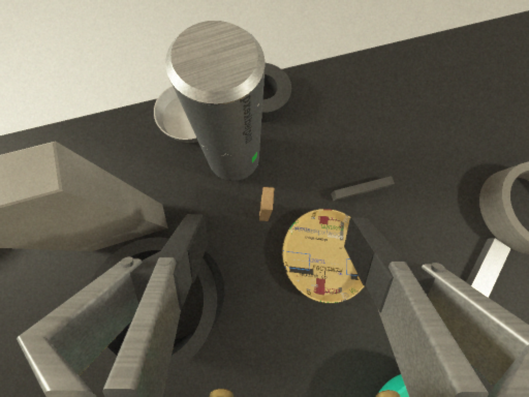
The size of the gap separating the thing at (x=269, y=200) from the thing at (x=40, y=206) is 8.9 centimeters.
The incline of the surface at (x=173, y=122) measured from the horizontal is 0 deg.
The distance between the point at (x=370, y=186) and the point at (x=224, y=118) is 17.2 centimeters.
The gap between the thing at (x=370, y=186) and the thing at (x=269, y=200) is 6.6 centimeters.
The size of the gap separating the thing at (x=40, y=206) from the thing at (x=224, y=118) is 6.0 centimeters.
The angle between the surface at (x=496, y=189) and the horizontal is 90 deg.
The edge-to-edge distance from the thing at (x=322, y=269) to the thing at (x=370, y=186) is 1.3 centimeters.
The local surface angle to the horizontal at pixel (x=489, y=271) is 0 deg.
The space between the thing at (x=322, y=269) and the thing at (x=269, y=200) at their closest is 2.1 centimeters.
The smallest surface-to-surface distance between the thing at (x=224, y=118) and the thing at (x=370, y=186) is 8.2 centimeters.
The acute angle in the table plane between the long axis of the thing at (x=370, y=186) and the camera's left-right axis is 15 deg.
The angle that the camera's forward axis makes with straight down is 14 deg.
